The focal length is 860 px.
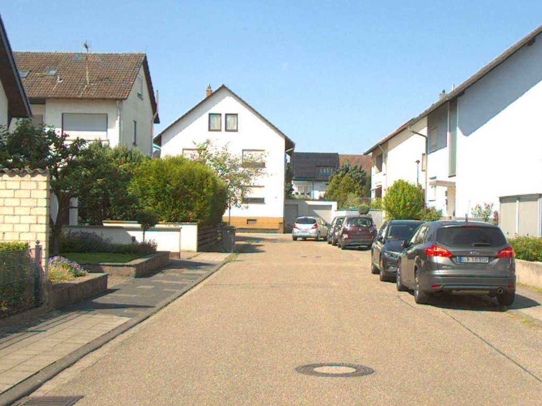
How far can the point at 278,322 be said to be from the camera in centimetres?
1242

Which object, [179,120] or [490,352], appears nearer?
[490,352]

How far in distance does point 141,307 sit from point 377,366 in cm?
625

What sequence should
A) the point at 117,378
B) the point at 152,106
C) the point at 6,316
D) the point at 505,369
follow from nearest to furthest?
the point at 117,378
the point at 505,369
the point at 6,316
the point at 152,106

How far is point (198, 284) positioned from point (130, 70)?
31648 mm

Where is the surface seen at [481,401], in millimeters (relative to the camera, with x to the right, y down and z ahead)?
(1778, 1598, 7211)

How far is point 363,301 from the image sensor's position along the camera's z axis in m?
15.8

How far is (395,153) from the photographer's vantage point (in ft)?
229

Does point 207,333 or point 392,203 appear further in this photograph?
point 392,203

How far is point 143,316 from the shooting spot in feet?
43.4

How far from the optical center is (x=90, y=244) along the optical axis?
997 inches

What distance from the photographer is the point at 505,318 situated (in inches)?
543

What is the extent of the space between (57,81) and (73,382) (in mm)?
41475

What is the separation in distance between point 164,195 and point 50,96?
1426cm

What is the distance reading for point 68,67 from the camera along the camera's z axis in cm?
4946

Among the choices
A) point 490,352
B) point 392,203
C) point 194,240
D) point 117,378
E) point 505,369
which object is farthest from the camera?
point 392,203

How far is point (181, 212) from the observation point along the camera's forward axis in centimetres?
3498

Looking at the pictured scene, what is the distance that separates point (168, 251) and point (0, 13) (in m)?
9.25

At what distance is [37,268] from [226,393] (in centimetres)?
654

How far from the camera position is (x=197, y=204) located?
34.9 metres

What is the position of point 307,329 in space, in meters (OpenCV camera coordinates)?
(0.49, 1.64, 11.62)

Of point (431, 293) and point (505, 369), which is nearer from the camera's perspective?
point (505, 369)

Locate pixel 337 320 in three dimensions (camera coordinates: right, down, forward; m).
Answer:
(0.98, 1.66, 12.71)
